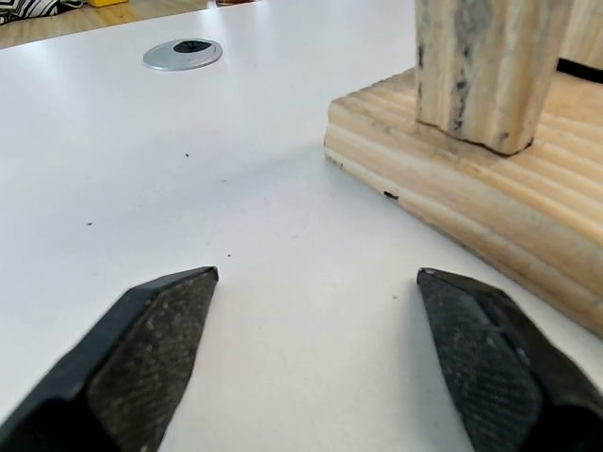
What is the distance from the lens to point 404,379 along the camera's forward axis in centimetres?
8.2

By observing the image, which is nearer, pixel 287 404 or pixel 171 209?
pixel 287 404

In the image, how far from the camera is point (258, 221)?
121 mm

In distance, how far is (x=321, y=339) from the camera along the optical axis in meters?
0.09

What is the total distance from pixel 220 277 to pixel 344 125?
8.7 centimetres

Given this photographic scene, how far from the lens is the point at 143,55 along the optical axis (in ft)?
0.76

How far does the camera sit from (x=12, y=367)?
3.30 inches

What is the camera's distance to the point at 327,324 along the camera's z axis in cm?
9.4

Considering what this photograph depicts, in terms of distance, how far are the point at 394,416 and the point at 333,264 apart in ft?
0.17

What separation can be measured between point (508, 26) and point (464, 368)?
90 mm

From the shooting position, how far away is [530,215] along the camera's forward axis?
8.5cm

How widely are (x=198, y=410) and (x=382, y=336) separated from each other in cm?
5.7

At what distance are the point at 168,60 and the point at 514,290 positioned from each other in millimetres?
274

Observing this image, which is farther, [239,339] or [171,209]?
[171,209]

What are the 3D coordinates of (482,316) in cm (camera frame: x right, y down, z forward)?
(3.8, 1.5, 6.2)

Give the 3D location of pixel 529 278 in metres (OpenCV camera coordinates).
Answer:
(0.073, 0.010, 0.095)

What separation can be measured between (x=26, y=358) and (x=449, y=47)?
0.535 ft

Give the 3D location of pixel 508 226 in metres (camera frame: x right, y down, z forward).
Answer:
(0.064, -0.007, 0.092)

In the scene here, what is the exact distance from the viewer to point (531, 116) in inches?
3.59

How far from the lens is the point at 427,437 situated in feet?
0.24
